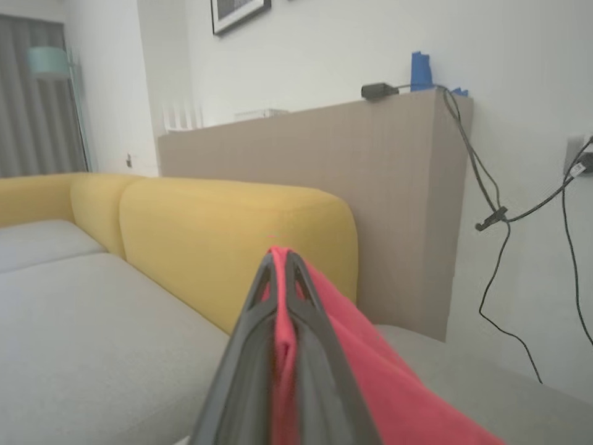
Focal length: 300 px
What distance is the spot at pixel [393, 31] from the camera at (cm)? I'd say 95.9 centimetres.
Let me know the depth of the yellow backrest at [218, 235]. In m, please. It's about 0.768 metres away.
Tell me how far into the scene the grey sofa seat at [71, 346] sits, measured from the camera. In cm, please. 63.5 centimetres or so.
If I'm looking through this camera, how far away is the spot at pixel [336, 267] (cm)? Its depth is about 74.7 centimetres.
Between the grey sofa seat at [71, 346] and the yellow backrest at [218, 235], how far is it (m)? Best guess: 0.420 metres.
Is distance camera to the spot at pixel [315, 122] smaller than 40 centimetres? nope
